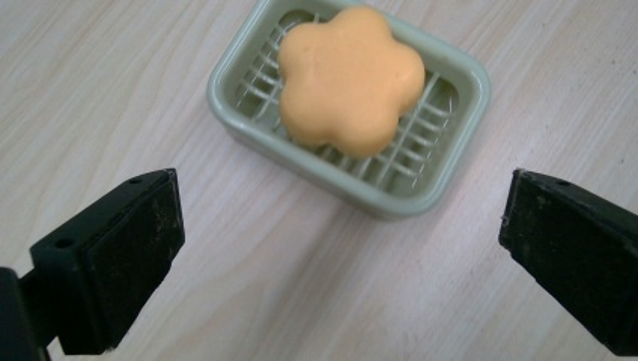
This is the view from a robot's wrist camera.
Q: I want to know how far the spot at (x=629, y=170) is from the camera. Give it in centimetres. Tell me briefly.
A: 17.4 cm, roughly.
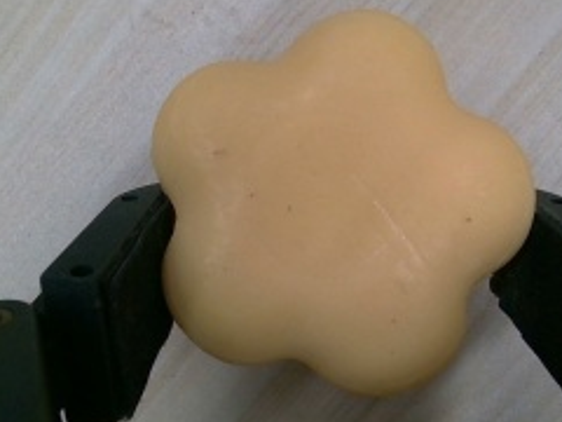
Q: I want to know how far the spot at (x=312, y=41) is from the camera. Give it in centimetres. Tell me briefly.
A: 8.3 cm, roughly.
